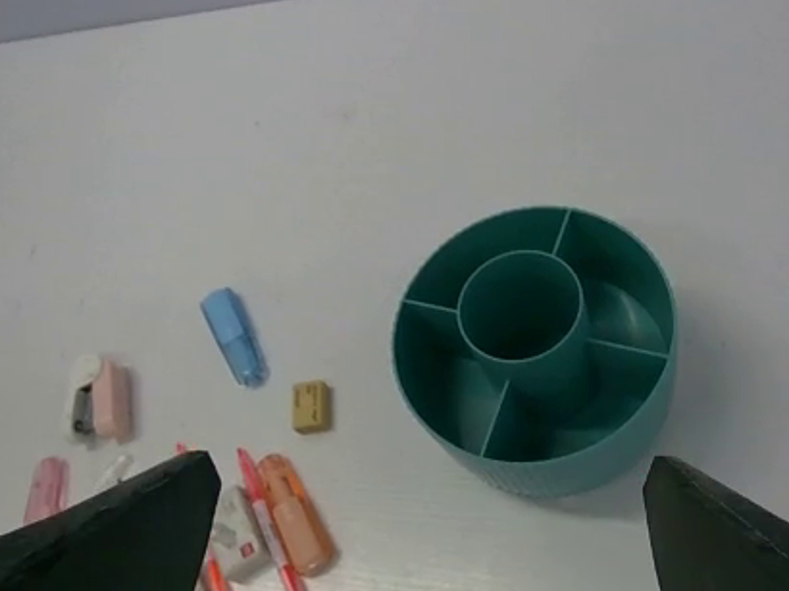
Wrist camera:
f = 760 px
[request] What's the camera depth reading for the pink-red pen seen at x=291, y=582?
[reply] 0.464 m.
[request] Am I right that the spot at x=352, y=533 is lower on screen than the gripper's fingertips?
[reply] Yes.
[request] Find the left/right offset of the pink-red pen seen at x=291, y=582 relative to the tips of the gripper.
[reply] Left 0.096 m.
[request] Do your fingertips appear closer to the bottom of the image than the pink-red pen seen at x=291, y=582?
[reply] No.
